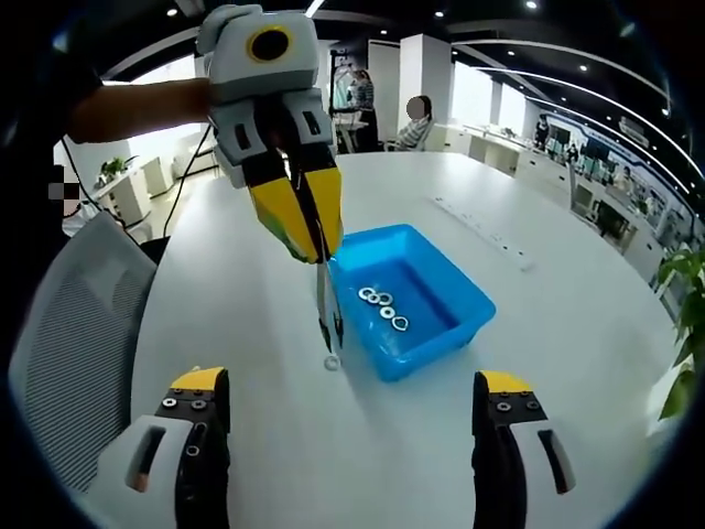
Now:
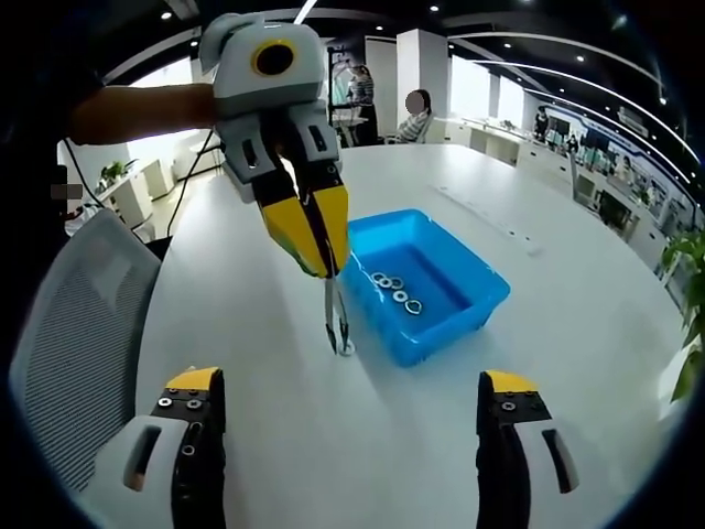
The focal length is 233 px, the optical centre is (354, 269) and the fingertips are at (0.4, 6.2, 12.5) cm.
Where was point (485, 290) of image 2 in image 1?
[472, 309]
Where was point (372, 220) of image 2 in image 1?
[364, 235]
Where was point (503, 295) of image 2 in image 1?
[489, 316]
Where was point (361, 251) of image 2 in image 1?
[351, 266]
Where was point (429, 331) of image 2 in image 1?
[414, 349]
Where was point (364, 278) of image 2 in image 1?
[352, 293]
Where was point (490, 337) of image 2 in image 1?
[475, 355]
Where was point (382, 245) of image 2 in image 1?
[373, 259]
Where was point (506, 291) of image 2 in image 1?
[492, 311]
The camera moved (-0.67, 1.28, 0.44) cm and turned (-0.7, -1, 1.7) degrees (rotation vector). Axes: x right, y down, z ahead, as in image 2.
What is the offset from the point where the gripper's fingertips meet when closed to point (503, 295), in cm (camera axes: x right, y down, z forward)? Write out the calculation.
Match in image 1: (489, 316)
Lens distortion: too large to triangulate
Depth ≈ 17.4 cm
Right of the camera ≈ 13.2 cm
Down from the camera ≈ 2.3 cm
Offset = (right, down, depth) - fingertips = (13.2, 2.3, 17.4) - (0.4, 6.2, 12.5) = (12.8, -3.9, 4.9) cm
Would the fingertips close on that exact spot? no
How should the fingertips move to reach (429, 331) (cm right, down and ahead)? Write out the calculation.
Match in image 1: (414, 349)
Lens distortion: too large to triangulate
Depth ≈ 15.2 cm
Right of the camera ≈ 5.2 cm
Down from the camera ≈ 4.3 cm
Offset = (right, down, depth) - fingertips = (5.2, 4.3, 15.2) - (0.4, 6.2, 12.5) = (4.8, -1.9, 2.7) cm
Would the fingertips close on that exact spot? no
